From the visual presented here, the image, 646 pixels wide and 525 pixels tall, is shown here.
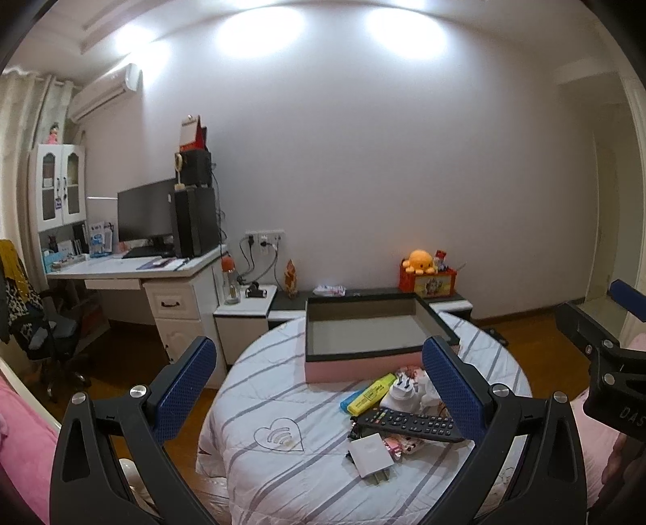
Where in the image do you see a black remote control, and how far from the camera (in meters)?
(407, 423), 0.252 meters

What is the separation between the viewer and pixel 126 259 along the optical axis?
127.3 cm

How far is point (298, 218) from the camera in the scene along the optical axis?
1483 millimetres

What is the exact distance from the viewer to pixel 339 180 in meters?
1.419

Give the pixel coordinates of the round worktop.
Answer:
[282, 477]

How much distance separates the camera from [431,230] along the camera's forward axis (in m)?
1.497

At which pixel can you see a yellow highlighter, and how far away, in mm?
(371, 394), 323 mm

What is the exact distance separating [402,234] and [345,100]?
918mm

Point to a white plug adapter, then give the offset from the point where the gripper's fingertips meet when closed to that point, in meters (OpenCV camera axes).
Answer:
(399, 394), offset (0.115, 0.143, 0.167)

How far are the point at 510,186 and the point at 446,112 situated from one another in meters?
0.737

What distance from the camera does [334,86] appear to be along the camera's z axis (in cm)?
125.2

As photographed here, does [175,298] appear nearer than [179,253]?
Yes

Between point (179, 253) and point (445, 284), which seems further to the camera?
point (445, 284)

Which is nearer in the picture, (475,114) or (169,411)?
(169,411)

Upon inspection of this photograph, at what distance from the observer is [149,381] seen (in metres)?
1.177

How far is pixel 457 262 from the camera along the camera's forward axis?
1556 millimetres

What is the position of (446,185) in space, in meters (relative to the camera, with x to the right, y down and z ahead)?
(0.851, -0.524, 1.414)

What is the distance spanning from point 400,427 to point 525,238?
2070 millimetres

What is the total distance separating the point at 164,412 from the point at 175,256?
137.4cm

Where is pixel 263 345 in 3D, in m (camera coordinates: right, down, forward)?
(-0.113, 0.168, 0.501)

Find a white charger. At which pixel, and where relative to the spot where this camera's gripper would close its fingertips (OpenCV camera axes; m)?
(371, 454), offset (0.064, 0.188, 0.096)

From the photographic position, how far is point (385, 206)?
146.0 centimetres
